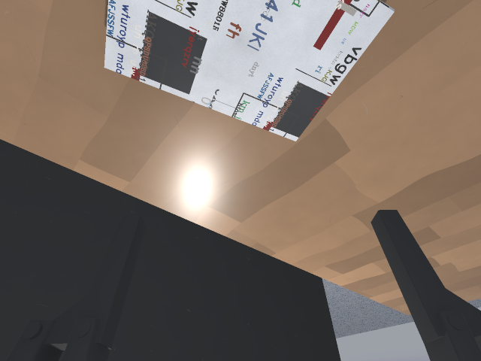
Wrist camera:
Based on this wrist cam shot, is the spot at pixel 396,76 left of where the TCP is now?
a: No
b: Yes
a

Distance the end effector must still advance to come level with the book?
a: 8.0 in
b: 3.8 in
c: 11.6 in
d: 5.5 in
d

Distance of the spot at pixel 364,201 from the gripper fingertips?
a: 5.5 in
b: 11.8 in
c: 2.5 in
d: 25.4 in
b

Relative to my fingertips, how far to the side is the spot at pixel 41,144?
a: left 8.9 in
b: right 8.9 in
a

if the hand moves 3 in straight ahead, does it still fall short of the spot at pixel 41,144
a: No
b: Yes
b

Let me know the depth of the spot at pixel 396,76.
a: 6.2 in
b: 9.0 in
b

